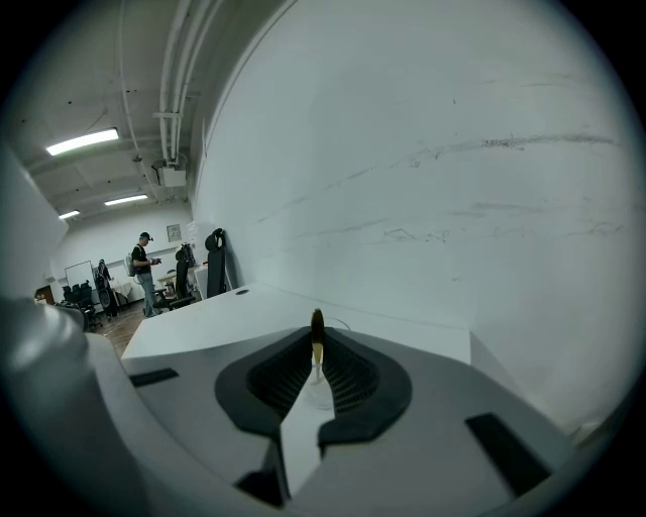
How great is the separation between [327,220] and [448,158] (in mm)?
287

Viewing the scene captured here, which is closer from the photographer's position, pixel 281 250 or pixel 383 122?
pixel 383 122

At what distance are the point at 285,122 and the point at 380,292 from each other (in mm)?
582

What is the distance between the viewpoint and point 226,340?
30.9cm

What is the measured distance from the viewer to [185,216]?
4.272 m

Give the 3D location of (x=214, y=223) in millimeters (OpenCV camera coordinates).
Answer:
(-1159, -344, 1428)

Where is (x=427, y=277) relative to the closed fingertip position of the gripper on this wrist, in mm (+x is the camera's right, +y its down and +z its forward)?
(201, -13, 142)

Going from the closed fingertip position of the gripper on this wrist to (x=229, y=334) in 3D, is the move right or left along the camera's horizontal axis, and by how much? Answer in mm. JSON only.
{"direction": "left", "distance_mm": 235}

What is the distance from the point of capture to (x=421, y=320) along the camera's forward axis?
270 millimetres

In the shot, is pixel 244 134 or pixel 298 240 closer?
pixel 298 240

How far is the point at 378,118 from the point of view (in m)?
0.230

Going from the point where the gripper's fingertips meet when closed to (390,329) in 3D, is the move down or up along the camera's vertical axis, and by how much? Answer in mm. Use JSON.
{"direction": "down", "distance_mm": 95}

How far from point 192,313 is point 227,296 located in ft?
0.612

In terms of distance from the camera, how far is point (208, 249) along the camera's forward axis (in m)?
1.210

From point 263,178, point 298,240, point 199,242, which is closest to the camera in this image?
point 298,240

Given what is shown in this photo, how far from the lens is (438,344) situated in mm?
199

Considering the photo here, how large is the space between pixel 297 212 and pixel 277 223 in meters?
0.133

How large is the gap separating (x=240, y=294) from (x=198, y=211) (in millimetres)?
3038

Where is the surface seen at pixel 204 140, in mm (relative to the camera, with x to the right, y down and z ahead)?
(-1486, -1447, 1361)

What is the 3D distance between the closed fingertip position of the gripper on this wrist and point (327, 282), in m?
0.332

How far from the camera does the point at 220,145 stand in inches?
36.32

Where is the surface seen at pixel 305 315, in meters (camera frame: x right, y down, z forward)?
(-0.046, 0.161, 0.392)

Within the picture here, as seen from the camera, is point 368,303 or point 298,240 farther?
point 298,240

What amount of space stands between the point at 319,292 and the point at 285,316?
129 mm

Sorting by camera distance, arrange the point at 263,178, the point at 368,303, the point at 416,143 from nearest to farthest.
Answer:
the point at 416,143
the point at 368,303
the point at 263,178

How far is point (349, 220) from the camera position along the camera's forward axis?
1.110ft

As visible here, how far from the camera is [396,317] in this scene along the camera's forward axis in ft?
1.007
